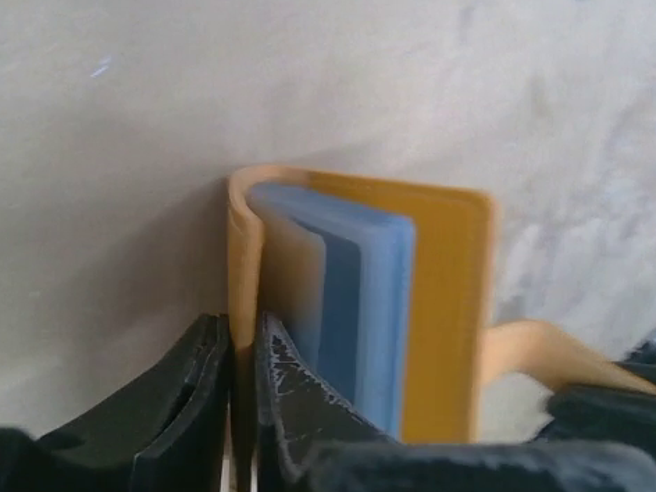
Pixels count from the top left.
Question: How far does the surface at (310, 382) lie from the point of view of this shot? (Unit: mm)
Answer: Looks like 96 millimeters.

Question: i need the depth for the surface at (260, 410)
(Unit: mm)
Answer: It's about 85 millimeters away.

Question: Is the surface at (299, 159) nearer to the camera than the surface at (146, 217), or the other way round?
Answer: The surface at (146, 217) is closer to the camera.

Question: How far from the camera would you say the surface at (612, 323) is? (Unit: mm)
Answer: About 400 millimeters from the camera.

